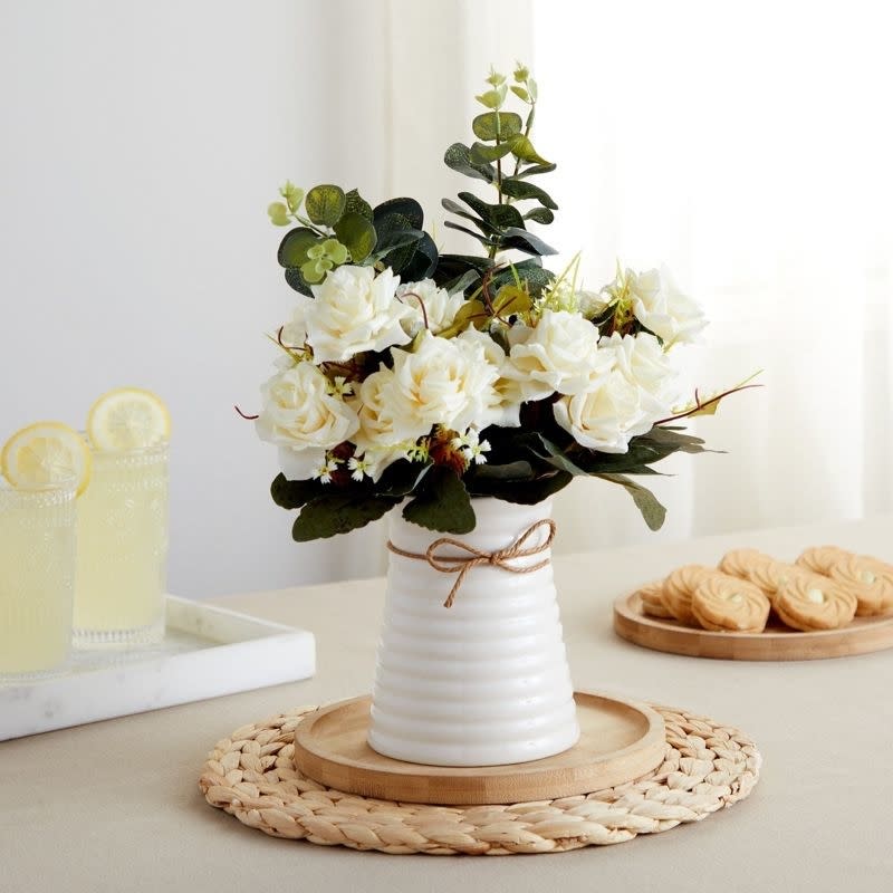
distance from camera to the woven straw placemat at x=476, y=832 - 3.8 ft
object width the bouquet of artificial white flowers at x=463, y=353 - 0.9 ft
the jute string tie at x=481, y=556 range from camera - 4.1 ft
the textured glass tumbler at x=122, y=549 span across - 0.2 ft
